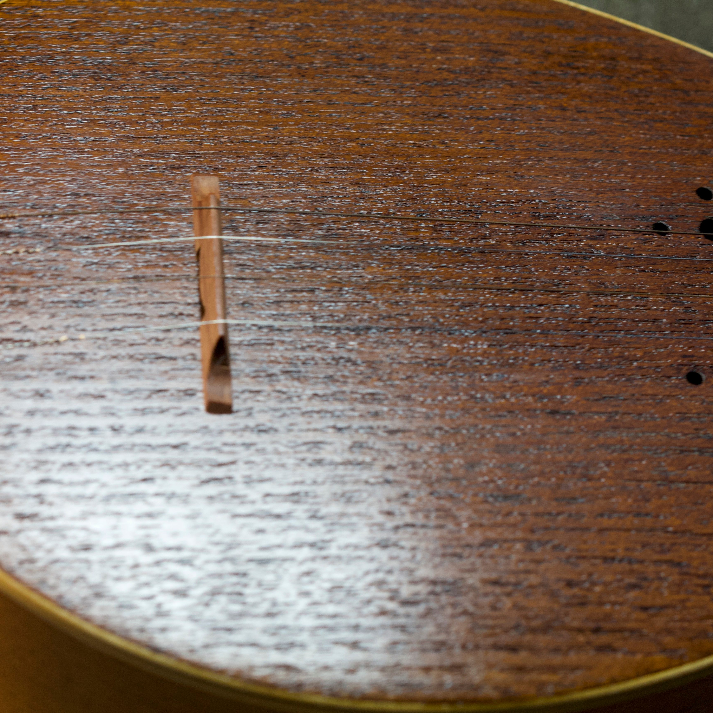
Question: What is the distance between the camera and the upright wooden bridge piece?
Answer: ~28.9 centimetres

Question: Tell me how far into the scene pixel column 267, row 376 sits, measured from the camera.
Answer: ~28.7 centimetres

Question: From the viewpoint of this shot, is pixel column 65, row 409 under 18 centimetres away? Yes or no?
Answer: No

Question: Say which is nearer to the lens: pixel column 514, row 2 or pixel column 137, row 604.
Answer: Pixel column 137, row 604

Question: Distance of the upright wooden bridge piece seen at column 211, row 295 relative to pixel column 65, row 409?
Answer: ~4.4 centimetres

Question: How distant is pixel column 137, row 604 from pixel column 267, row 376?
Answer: ~6.2 centimetres

